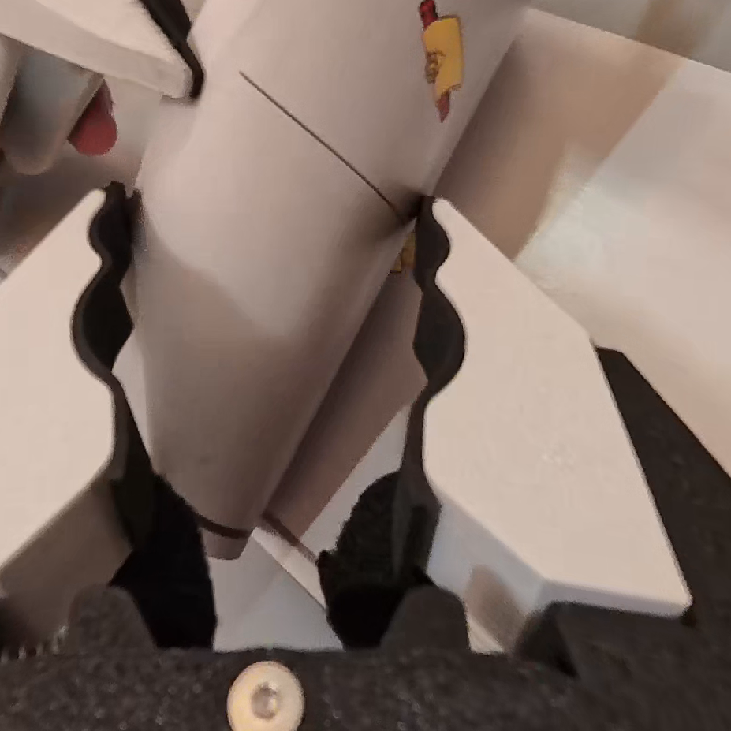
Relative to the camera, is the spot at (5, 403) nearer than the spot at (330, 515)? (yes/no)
yes

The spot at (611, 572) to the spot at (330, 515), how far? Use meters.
0.111

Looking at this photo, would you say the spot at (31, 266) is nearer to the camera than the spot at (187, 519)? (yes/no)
yes

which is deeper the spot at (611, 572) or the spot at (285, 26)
spot at (285, 26)

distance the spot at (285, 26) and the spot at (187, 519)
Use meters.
0.127

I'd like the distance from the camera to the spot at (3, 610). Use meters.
0.062

